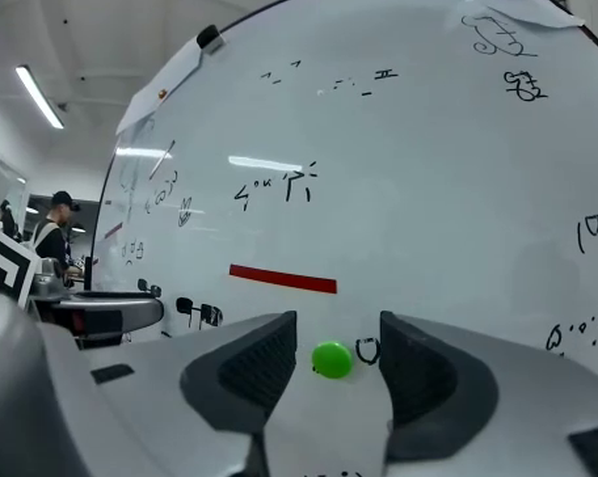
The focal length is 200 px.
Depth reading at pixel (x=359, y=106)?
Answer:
15.4 centimetres
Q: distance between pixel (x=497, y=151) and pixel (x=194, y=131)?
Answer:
37.2 centimetres
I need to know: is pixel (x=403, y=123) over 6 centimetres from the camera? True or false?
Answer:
True
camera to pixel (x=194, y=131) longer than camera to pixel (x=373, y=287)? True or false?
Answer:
True
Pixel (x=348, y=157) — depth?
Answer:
15.3 centimetres
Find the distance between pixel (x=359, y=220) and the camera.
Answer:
14.2 centimetres
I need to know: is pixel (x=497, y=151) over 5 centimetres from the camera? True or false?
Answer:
True
